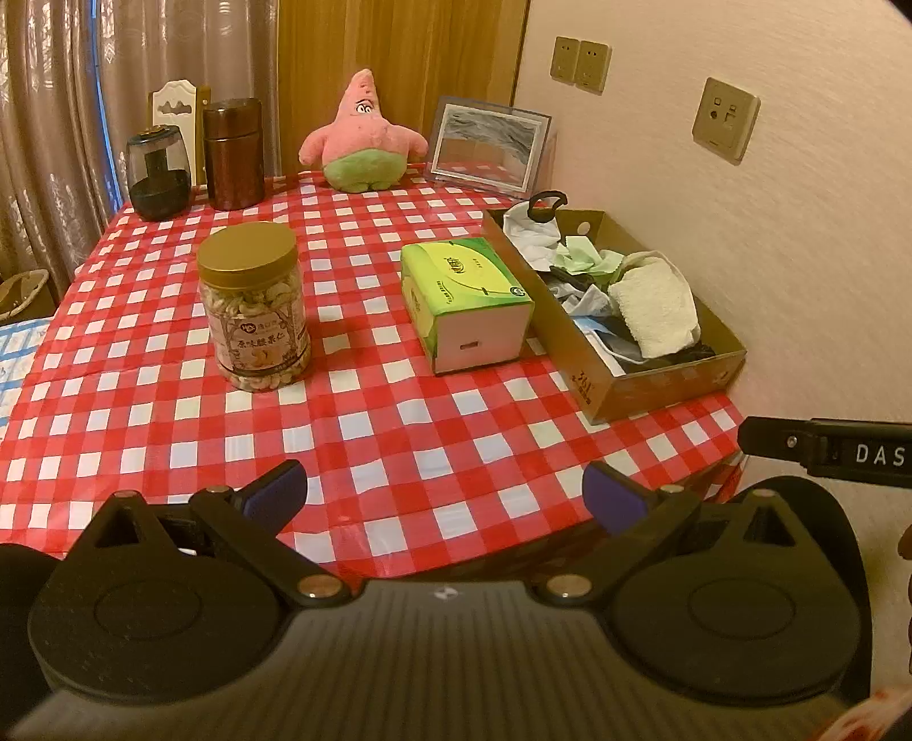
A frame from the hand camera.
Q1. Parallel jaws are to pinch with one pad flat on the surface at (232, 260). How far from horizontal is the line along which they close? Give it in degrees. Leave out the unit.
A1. 88

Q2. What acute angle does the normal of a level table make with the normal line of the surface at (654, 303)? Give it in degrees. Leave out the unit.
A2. 32

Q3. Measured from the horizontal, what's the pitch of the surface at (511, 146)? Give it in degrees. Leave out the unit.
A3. 74

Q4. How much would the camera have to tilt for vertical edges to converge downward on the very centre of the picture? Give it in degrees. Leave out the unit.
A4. 45

